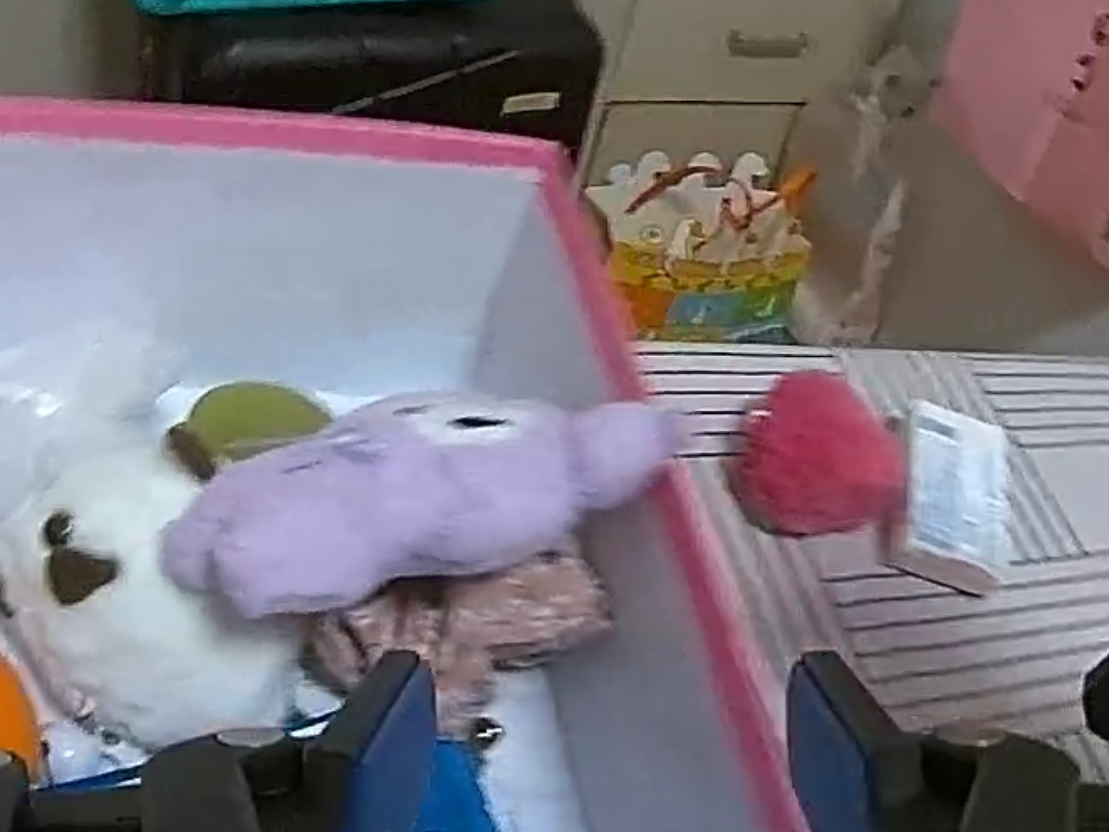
Prompt: Which way do you tap the purple plush near 411,483, right or left in this view, to open the gap between it and the pink pompom near 821,462?
Response: left

Prompt: A robot computes the horizontal offset from the purple plush near 411,483 to the pink pompom near 821,462 in image pixels, with x increasing rightward. Is that offset negative or positive?
Response: positive

Prompt: Is it true that the part of the pink box near 336,257 is anywhere but the left half of the image?
Response: no

Prompt: If the true camera distance of the pink pompom near 821,462 were mistakenly recorded as the distance of the purple plush near 411,483, would the recorded value for the purple plush near 411,483 be too low or too high?
Response: too high

Prompt: If the pink box near 336,257 were slid sideways to the farther side edge of the photo, which edge would it reach, left or right?
Response: right

Prompt: Suppose the purple plush near 411,483 and the pink pompom near 821,462 traded spots. Would the purple plush near 411,483 then be nearer the camera than the pink pompom near 821,462?
Response: no

